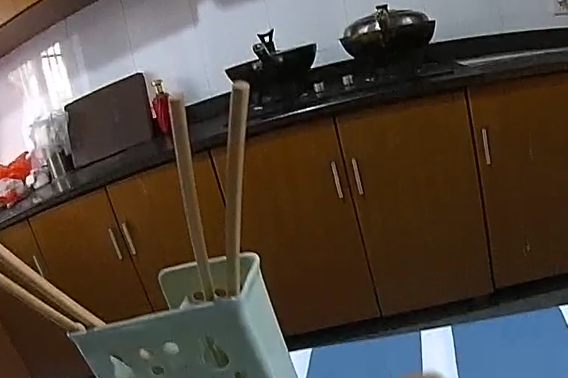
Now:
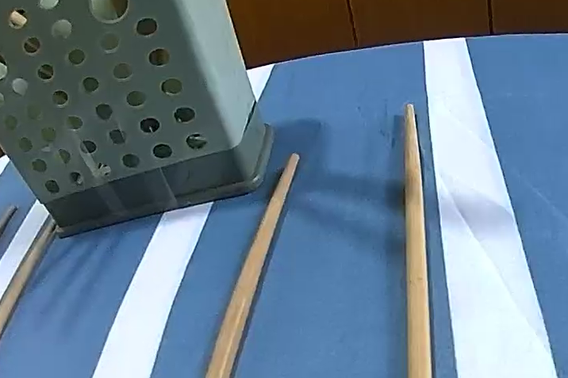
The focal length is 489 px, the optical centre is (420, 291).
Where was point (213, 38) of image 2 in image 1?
[282, 375]
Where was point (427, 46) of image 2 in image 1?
[424, 336]
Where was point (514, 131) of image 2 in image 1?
out of view
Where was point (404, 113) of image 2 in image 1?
out of view
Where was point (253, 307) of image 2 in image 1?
out of view
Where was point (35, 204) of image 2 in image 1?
out of view
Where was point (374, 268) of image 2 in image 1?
out of view
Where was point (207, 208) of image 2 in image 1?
out of view
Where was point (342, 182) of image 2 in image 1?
out of view
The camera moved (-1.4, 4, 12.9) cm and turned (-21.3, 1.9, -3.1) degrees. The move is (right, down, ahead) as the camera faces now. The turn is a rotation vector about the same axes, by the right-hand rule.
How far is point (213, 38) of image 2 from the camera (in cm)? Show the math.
Match in image 1: (282, 375)
Lens distortion: too large to triangulate
Depth ~ 16.6 cm
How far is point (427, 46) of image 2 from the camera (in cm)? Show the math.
Match in image 1: (424, 336)
Lens distortion: too large to triangulate
Depth ~ 29.1 cm
